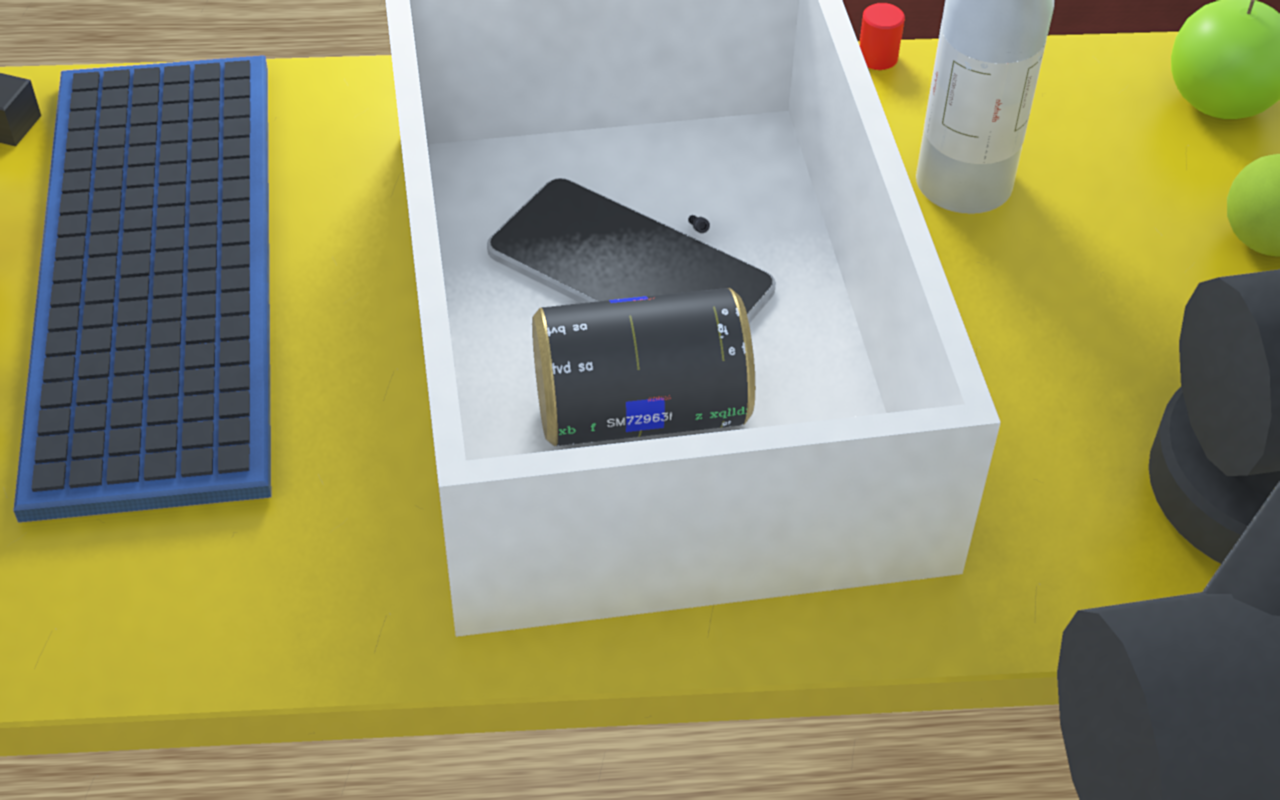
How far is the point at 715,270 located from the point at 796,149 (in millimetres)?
128

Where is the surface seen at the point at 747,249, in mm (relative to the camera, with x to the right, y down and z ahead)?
(64, -90, 1087)

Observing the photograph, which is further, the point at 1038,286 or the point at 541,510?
the point at 1038,286

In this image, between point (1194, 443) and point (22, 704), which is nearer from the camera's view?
point (22, 704)

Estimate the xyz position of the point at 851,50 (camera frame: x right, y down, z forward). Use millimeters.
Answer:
(119, -196, 1026)

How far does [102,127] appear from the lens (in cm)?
113.2

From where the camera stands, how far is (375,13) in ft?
8.413

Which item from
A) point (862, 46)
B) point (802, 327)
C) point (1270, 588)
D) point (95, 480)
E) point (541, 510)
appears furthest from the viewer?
point (862, 46)

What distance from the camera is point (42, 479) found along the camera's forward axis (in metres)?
0.948

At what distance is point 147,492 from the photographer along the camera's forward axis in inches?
37.30

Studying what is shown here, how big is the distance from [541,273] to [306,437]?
0.557ft

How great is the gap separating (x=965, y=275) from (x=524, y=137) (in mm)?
289

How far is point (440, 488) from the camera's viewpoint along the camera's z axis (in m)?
0.819

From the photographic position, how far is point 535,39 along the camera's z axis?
1097 millimetres

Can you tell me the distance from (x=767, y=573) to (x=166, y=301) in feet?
1.249

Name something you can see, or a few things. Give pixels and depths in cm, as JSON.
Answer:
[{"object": "keyboard", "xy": [152, 294], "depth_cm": 104.1}, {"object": "cylinder", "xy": [881, 36], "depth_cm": 118.1}]

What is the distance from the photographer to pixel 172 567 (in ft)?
3.062

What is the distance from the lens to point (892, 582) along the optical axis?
3.062ft
